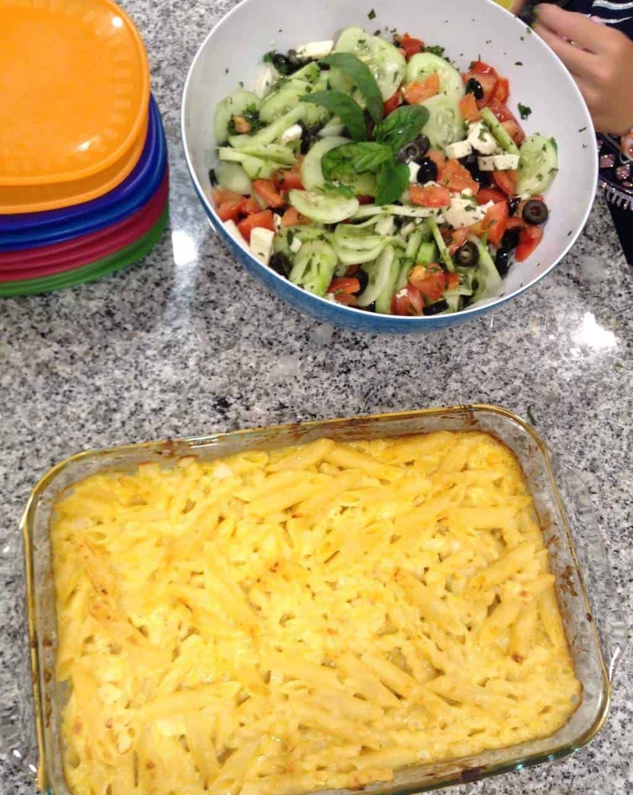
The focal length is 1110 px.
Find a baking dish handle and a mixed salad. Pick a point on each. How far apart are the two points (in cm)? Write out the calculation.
Baking dish handle: pixel (593, 565), depth ≈ 73.6 cm
Mixed salad: pixel (381, 175), depth ≈ 70.7 cm
Gap in the image plane ≈ 29.0 cm
Depth gap = 73.6 - 70.7 = 2.9 cm
Distance = sqrt(gap in the image plane^2 + depth gap^2) = sqrt(29.0^2 + 2.9^2) = 29.1 cm
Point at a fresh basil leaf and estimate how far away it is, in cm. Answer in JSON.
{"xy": [360, 80], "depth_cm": 71.9}
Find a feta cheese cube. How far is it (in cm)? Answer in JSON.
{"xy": [463, 212], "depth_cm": 72.5}
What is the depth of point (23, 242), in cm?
66.7
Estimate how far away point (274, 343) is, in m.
0.795
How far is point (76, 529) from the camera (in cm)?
69.5
